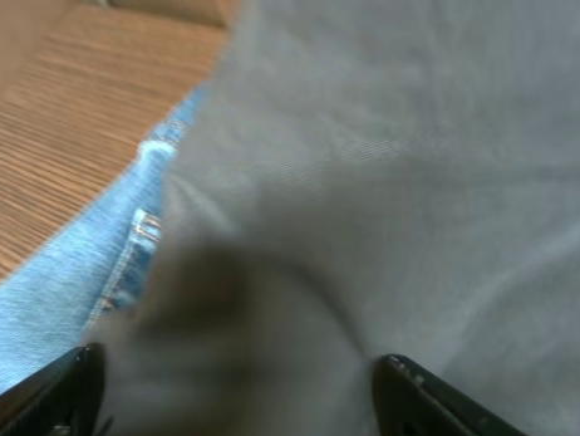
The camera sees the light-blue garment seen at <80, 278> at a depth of 12.0cm.
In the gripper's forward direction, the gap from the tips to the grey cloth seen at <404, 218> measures 6.8cm.
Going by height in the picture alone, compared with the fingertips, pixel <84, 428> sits lower.
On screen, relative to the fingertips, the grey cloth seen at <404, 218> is higher.
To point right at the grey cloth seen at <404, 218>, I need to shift 6.1cm right and 0.8cm up.
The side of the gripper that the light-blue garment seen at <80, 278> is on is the left.
